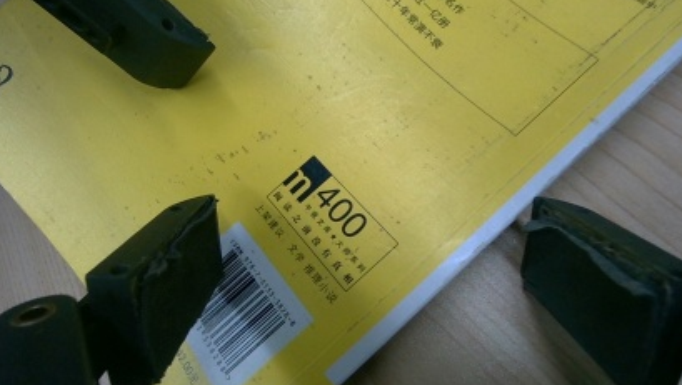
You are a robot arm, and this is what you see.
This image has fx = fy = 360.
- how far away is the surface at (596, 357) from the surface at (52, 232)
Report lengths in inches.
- Approximately 5.7 in.
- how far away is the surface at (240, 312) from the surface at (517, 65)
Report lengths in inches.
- Approximately 4.0 in.
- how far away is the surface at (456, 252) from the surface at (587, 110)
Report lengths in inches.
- Approximately 2.3 in.
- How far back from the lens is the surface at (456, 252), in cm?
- Approximately 8.4 cm.
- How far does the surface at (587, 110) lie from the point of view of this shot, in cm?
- Approximately 10.0 cm.
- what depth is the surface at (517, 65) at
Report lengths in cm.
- Approximately 10.5 cm.
